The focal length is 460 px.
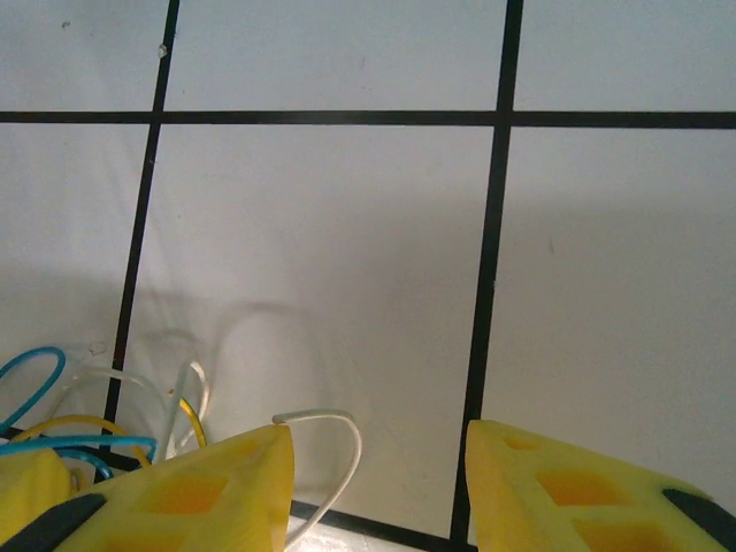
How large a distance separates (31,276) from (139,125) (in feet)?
0.194

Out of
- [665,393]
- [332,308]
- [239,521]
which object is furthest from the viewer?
[332,308]

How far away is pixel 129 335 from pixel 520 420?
0.108 meters

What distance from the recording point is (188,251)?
127 mm

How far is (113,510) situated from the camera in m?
0.061

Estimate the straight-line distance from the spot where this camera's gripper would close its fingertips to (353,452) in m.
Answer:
0.019

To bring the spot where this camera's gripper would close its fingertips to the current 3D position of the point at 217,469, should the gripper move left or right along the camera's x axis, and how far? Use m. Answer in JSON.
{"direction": "left", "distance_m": 0.026}

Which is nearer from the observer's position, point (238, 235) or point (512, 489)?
point (512, 489)

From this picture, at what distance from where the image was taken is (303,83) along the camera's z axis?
0.402ft

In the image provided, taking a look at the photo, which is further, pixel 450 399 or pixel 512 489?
pixel 450 399

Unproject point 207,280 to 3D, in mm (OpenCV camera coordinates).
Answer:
(-44, 0, 125)

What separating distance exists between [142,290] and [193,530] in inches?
3.54

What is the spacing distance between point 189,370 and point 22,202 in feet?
0.273

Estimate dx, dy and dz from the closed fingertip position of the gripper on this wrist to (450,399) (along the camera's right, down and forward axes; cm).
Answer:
(1.7, -0.7, 1.2)

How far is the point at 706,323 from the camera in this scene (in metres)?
0.093

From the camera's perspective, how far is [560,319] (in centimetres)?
10.0

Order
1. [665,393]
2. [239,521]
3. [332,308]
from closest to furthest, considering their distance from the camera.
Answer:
[239,521]
[665,393]
[332,308]

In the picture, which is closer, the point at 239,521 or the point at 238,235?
the point at 239,521

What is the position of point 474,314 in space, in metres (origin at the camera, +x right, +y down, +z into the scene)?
(0.025, 0.008, 0.105)

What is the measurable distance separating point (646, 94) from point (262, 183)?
0.095 metres

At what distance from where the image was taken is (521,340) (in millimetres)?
102

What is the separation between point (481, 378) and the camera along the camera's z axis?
104 millimetres

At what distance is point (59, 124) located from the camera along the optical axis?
0.144m

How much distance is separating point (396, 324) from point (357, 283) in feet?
0.047

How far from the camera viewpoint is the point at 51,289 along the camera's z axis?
0.457 feet

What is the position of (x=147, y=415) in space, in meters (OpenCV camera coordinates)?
(-0.061, 0.038, 0.126)

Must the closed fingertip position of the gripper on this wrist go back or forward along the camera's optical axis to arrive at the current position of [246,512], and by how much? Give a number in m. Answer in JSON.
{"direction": "back", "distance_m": 0.029}
